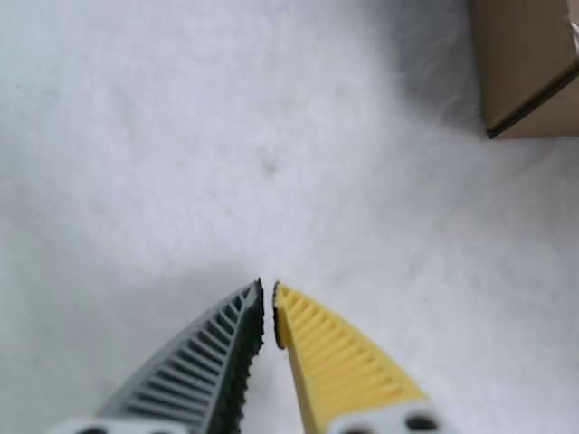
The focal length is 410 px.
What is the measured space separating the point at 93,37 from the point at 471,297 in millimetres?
181

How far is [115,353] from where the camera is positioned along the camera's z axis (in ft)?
0.49

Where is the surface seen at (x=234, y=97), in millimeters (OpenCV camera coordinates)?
(-23, -48, 163)

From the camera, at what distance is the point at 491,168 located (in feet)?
0.51

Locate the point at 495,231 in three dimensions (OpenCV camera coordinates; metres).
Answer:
(0.075, 0.005, 0.151)

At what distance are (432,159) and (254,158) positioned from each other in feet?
0.22

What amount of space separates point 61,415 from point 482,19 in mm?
210

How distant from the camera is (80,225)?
156mm

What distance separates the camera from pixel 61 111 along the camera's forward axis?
0.16 metres

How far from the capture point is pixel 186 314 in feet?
0.49

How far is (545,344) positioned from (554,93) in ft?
0.28

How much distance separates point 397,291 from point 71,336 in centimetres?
12.0

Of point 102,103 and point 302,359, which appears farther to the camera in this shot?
point 102,103

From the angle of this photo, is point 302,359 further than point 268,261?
No

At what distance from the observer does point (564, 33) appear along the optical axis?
0.349ft

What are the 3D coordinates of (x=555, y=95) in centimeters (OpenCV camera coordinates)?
(7.6, -3.5, 11.8)

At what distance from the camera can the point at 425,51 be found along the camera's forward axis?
16.3 centimetres

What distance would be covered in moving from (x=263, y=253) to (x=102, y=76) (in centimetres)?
9.8

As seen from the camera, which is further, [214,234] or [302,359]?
[214,234]

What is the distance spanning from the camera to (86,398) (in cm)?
14.6

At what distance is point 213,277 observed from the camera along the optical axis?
0.15m
